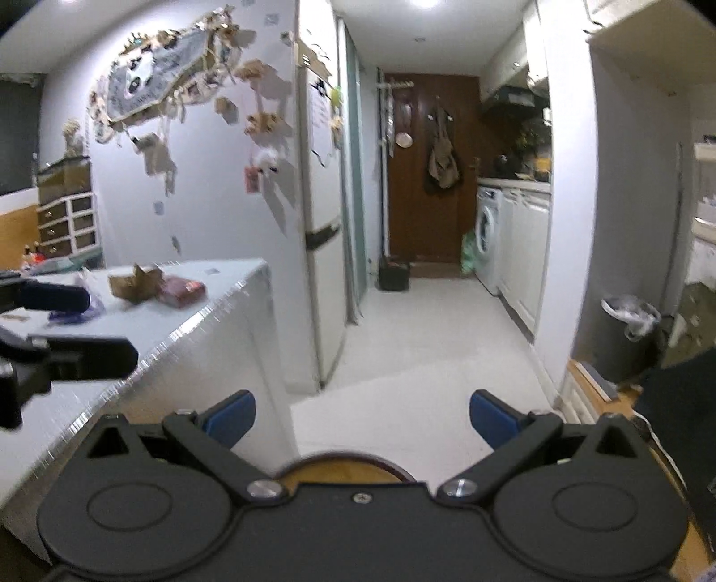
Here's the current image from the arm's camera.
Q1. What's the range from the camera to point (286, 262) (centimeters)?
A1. 122.3 cm

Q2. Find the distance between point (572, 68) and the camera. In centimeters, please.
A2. 84.1 cm

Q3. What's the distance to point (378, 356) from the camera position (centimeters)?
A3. 174.6 cm

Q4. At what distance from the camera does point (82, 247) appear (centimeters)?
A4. 116.2 cm

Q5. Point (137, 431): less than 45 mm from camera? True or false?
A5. false

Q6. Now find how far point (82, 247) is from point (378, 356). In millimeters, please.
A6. 1655 mm

